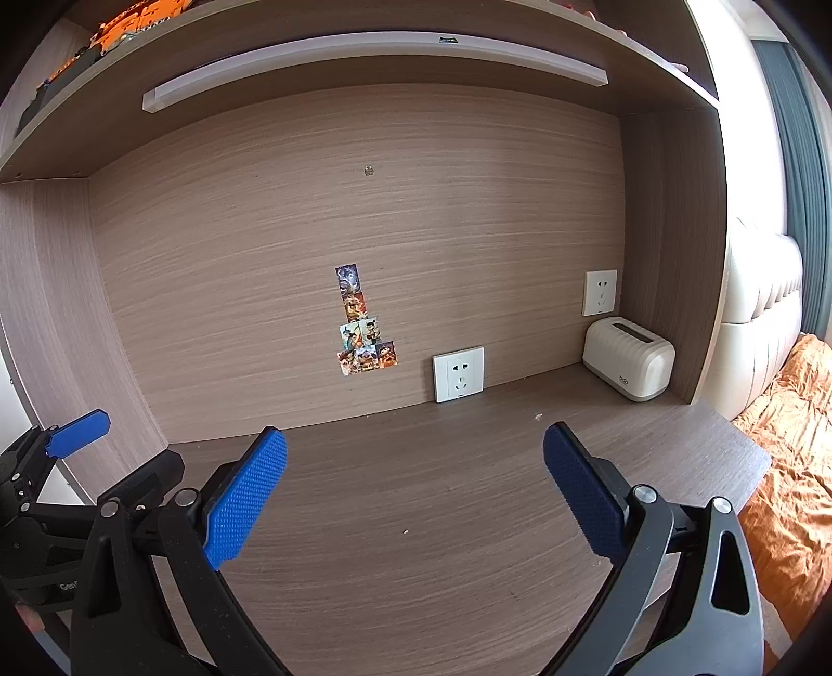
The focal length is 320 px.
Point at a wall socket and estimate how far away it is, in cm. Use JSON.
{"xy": [457, 372], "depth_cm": 50.2}
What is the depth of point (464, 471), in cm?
37.5
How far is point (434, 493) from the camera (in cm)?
35.0
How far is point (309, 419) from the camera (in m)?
0.486
